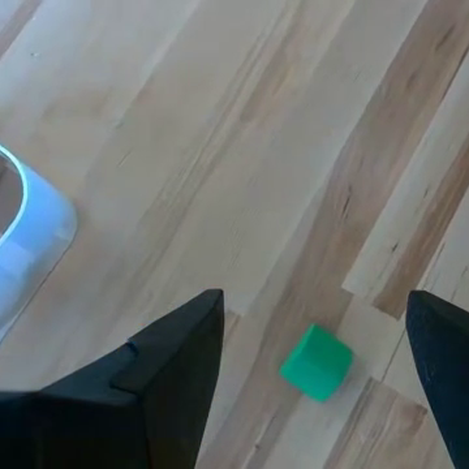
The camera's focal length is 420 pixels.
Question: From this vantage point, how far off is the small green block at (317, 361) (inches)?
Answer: 10.0 in.

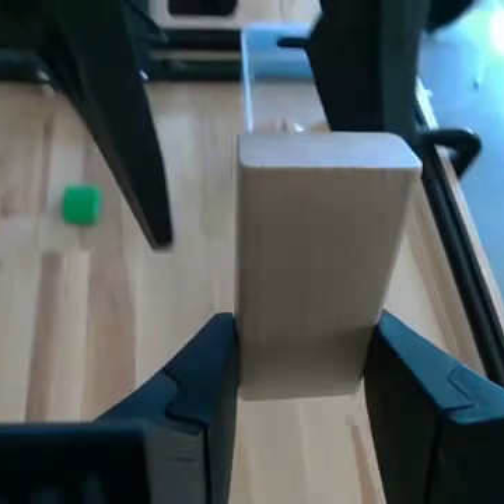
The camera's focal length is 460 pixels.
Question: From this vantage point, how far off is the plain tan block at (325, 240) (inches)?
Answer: 3.1 in.

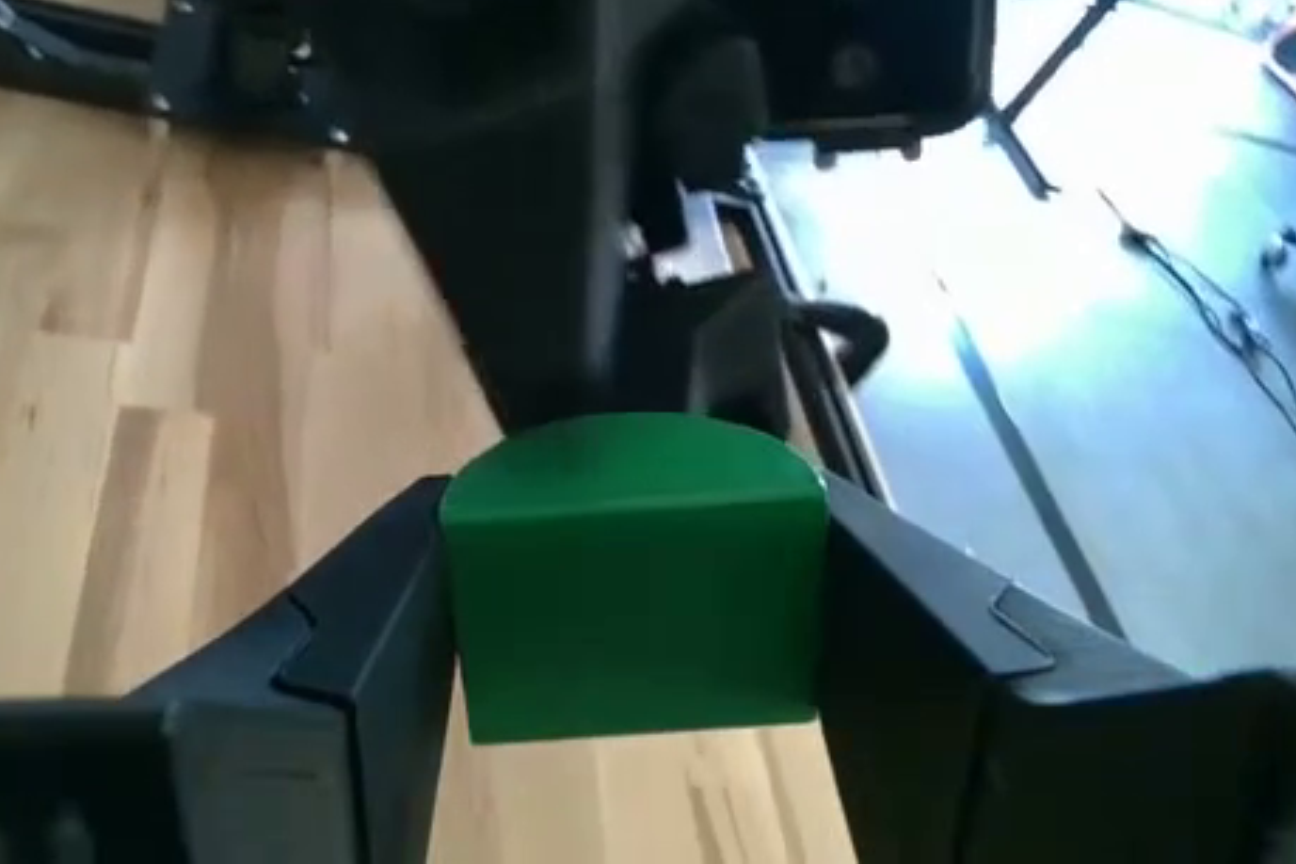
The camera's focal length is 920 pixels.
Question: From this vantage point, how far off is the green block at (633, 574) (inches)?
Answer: 3.5 in.

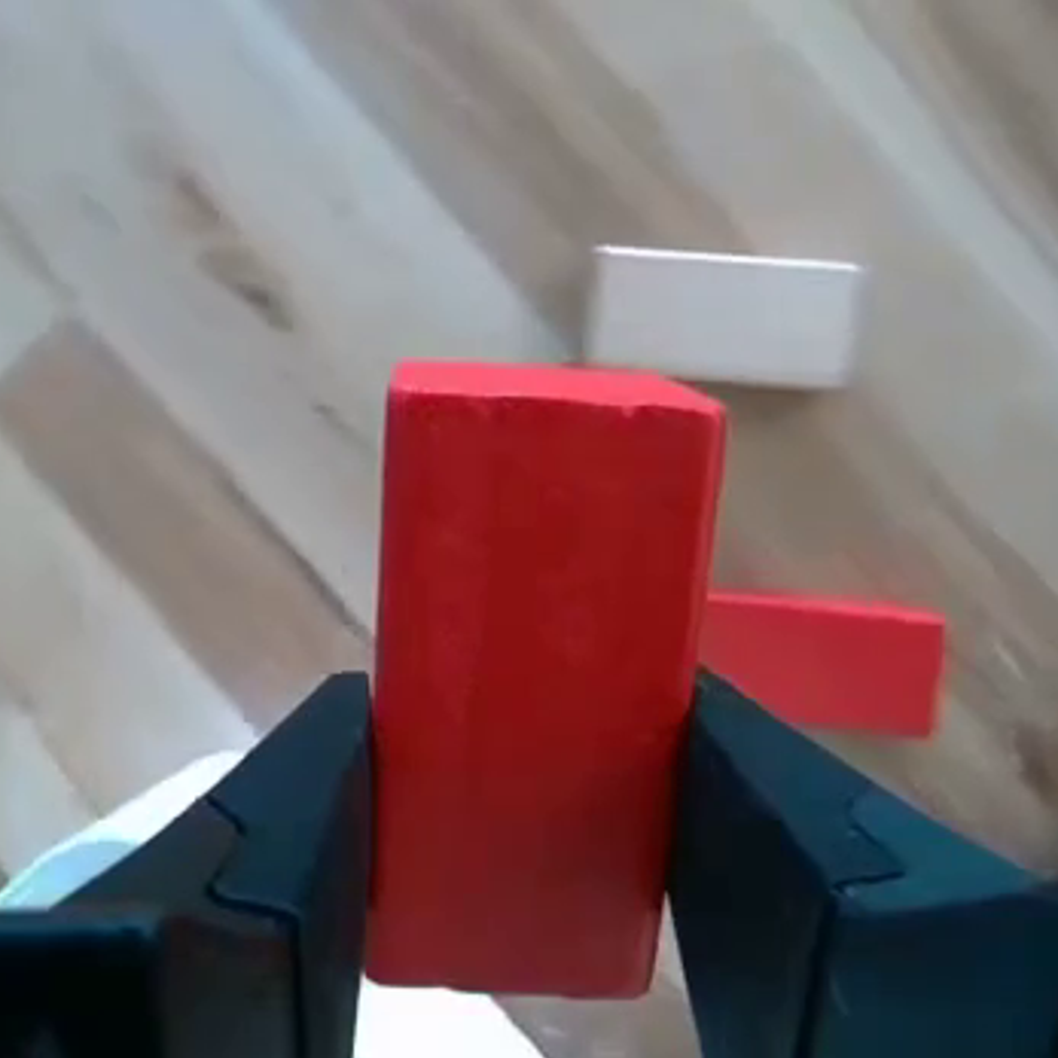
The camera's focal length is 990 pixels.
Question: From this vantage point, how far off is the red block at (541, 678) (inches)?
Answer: 3.5 in.

